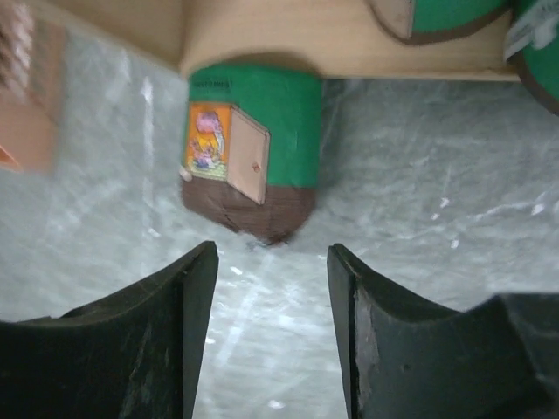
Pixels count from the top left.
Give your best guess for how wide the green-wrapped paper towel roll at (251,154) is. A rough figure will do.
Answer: 111 mm
